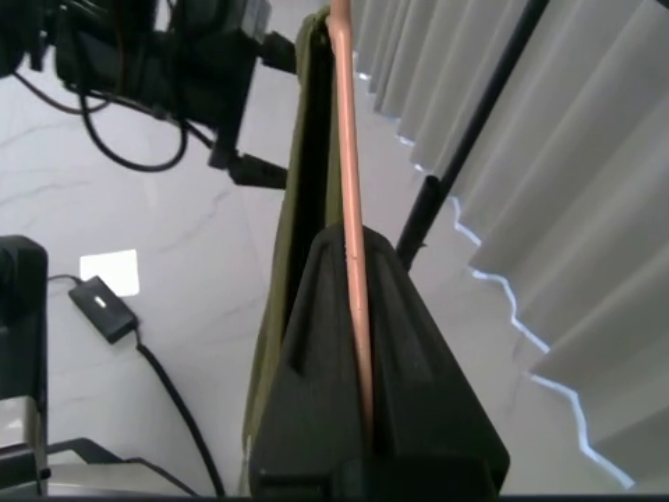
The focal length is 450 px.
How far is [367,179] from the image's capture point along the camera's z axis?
1.805 meters

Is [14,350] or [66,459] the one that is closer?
[14,350]

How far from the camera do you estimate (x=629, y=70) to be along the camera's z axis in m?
1.052

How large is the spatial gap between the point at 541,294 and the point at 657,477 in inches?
20.94

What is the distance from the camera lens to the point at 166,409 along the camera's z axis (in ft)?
3.791

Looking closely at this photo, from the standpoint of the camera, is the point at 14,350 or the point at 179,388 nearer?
the point at 14,350

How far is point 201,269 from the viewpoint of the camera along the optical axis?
1.441 metres

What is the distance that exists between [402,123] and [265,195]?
28.28 inches

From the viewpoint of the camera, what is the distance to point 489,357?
1.421m

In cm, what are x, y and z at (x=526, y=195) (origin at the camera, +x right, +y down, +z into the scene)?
(56.9, -16.4, 136.9)

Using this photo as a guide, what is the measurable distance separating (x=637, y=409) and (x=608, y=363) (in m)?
0.126

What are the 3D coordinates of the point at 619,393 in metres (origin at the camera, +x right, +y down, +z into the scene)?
(0.750, 0.376, 1.215)

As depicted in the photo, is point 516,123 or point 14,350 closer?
point 14,350

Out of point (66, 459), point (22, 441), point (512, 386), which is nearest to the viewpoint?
point (22, 441)

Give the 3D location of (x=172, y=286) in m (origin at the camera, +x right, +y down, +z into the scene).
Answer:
(-0.504, 0.110, 1.377)

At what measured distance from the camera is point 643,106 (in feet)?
3.440

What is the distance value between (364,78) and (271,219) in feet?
3.298

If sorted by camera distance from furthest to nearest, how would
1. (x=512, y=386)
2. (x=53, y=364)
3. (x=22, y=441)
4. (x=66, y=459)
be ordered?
(x=512, y=386) → (x=53, y=364) → (x=66, y=459) → (x=22, y=441)

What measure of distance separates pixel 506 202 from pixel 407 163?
52.5 centimetres

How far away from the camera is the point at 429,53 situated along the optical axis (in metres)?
1.740

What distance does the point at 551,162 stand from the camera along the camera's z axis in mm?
1276

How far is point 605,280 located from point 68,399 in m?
1.426

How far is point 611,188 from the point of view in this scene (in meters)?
1.162
